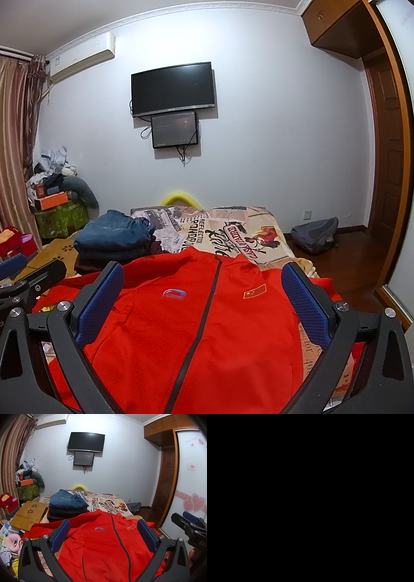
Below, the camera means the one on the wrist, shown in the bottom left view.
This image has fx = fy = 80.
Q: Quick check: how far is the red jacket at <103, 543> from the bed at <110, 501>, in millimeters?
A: approx. 635 mm
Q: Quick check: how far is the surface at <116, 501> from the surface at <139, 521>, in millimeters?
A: approx. 890 mm
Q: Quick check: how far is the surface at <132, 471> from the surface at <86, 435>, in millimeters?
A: approx. 1329 mm
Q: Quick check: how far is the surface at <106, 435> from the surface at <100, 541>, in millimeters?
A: approx. 1832 mm
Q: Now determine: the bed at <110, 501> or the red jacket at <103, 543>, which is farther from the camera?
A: the bed
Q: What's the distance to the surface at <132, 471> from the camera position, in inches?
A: approx. 68.8 in
